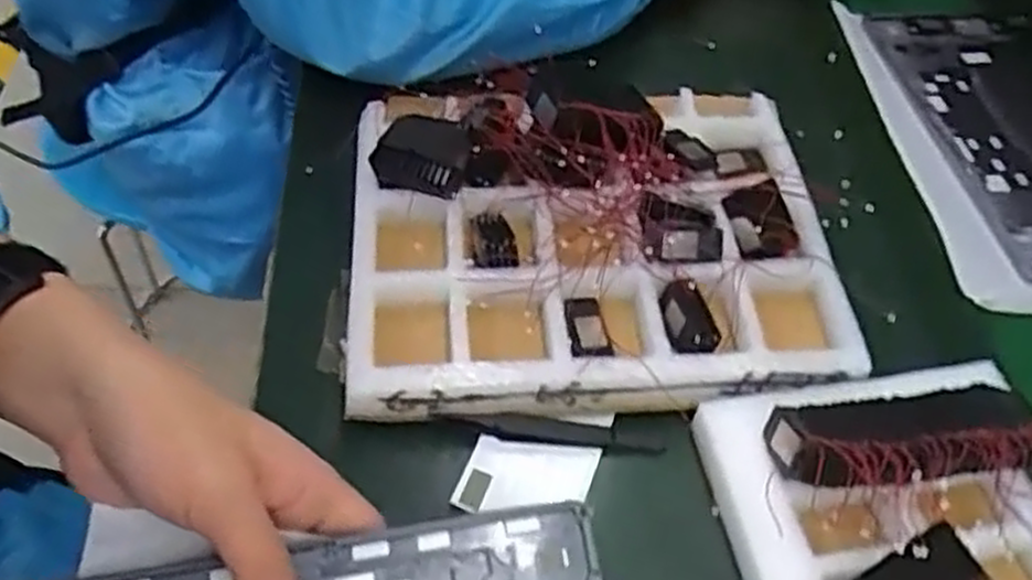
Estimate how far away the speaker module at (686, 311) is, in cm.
43.7
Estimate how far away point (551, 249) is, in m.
0.44
